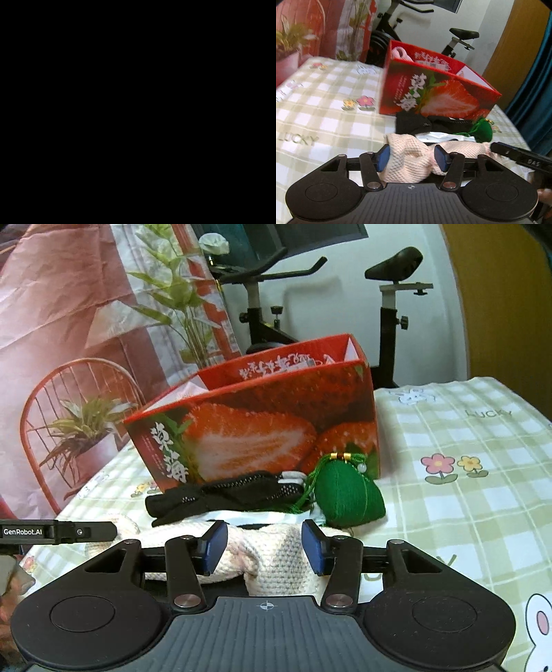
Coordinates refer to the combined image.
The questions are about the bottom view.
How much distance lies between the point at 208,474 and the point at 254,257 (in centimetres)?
159.4

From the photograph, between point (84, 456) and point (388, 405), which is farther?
point (84, 456)

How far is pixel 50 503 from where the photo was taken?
20.38 inches

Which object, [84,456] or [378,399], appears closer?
[378,399]

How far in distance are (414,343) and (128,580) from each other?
1.308 meters

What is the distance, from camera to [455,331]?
2.300 ft

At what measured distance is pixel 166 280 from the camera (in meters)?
0.714

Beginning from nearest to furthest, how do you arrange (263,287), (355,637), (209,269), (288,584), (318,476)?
(355,637) → (288,584) → (318,476) → (209,269) → (263,287)

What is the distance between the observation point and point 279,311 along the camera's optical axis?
0.961m

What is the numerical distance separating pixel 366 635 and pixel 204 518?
0.853ft

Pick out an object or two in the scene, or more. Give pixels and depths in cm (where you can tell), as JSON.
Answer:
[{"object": "red strawberry box", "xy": [262, 423], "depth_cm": 25.5}, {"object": "tassel", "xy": [349, 496], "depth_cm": 19.4}, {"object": "exercise bike", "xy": [389, 293], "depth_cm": 68.2}, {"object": "black mesh garment", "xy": [225, 496]}, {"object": "bed sheet", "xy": [465, 465], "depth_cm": 21.8}]

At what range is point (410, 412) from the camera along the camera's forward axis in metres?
0.352

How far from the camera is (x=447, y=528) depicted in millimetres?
171

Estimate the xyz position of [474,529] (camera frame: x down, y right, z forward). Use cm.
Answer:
(5.4, 17.7, 15.5)

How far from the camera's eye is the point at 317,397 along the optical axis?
224 mm

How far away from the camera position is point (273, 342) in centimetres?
106.6

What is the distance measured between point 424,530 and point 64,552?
0.503m

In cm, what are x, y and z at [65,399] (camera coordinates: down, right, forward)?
(-17.7, -54.0, 53.3)
